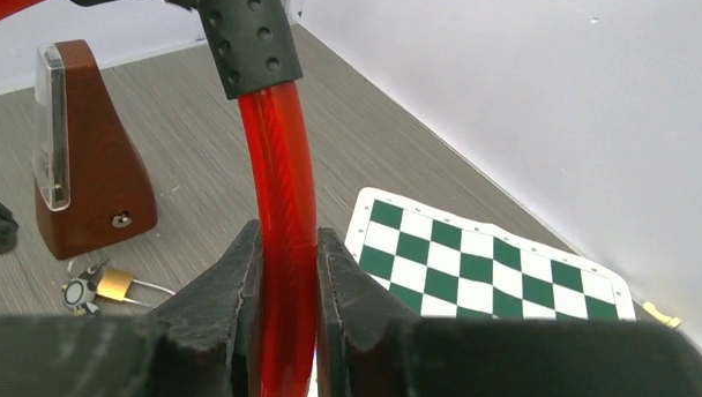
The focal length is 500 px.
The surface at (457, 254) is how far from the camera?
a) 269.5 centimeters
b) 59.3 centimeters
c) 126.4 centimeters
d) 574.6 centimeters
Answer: b) 59.3 centimeters
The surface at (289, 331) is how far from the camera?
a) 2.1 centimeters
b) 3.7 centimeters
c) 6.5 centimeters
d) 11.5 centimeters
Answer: d) 11.5 centimeters
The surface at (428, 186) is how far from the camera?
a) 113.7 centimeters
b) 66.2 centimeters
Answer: b) 66.2 centimeters
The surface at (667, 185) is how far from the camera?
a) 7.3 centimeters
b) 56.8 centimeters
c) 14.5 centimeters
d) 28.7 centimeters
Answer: b) 56.8 centimeters
